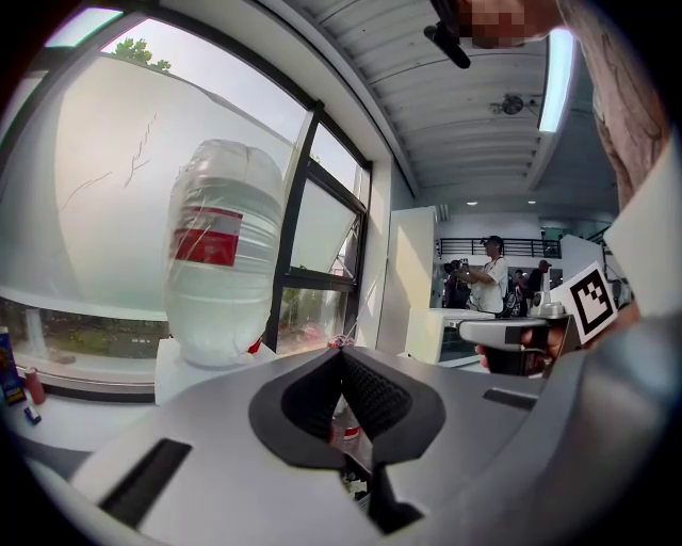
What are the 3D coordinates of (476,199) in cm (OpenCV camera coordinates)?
(219.0, -113.0, 199.1)

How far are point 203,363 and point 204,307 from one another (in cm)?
12.7

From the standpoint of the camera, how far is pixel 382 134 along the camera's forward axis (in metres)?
1.389

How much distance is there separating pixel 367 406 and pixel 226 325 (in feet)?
0.901

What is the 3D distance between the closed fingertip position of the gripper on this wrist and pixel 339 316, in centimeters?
160.3

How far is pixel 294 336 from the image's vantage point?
1292 millimetres

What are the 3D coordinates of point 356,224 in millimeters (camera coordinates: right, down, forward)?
(175, -484, 1645)

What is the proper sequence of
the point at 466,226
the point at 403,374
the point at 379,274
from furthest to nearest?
the point at 466,226 > the point at 379,274 > the point at 403,374

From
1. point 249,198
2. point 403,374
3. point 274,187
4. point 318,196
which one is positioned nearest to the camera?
point 403,374

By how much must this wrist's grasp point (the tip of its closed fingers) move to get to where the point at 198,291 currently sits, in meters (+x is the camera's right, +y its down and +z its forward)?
(-0.243, -0.018, 0.107)

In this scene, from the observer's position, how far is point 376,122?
1252 millimetres

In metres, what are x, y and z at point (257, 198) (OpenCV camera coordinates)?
(-0.160, -0.140, 0.279)

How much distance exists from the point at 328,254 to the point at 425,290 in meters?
0.871

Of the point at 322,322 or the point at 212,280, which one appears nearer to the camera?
the point at 212,280

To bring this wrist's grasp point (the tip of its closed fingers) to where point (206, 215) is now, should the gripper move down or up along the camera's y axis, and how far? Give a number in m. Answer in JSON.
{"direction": "up", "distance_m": 0.147}

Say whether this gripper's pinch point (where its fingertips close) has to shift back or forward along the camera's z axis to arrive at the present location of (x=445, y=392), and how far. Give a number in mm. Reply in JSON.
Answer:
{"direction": "back", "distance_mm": 67}

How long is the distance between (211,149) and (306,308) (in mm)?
1284

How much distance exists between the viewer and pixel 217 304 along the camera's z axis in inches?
9.23

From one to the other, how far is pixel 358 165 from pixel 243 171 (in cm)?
187.6

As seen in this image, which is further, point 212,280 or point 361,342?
point 361,342

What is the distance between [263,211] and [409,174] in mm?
2374

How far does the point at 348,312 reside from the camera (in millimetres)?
1610

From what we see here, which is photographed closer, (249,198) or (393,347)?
(249,198)

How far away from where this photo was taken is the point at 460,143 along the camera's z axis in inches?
54.46

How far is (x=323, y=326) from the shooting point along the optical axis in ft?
5.062

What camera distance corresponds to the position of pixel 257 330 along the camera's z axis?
1.032 ft

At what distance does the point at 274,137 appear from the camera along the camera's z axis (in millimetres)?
837
